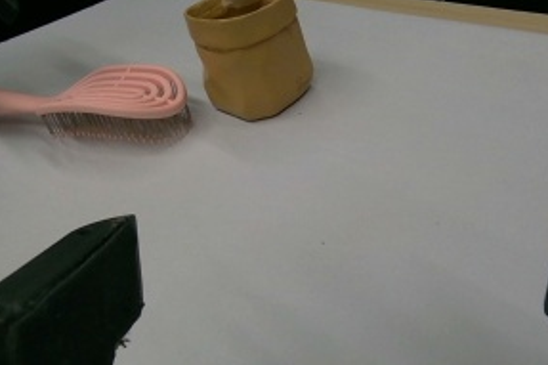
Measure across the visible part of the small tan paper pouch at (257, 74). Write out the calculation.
True span ≈ 7.5 cm
Endpoints: (240, 12), (269, 115)
Apparent span = √((269 - 240)² + (115 - 12)²) = 107 px
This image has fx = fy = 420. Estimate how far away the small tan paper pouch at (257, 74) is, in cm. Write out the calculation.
Distance = focal length × true span / apparent span = 420 × 7.5 / 107 = 29.4 cm
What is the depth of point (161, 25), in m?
0.49
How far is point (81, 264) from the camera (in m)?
0.07
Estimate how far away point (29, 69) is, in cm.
45.2
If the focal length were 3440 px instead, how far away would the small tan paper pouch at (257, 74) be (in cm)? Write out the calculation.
Distance = focal length × true span / apparent span = 3440 × 7.5 / 107 = 241.1 cm
